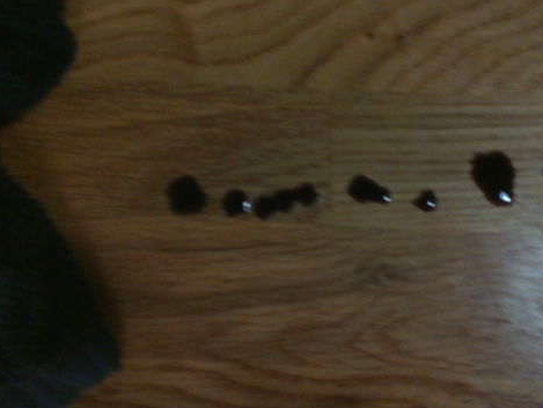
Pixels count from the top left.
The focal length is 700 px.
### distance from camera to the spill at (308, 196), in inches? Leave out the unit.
10.5

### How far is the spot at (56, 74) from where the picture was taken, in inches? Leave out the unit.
10.5

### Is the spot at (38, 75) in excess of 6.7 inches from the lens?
yes

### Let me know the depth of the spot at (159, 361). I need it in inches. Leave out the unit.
10.4

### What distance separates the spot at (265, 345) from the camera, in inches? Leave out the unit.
10.4

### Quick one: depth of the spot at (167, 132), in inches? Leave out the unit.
10.6

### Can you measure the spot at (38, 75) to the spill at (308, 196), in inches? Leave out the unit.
4.3

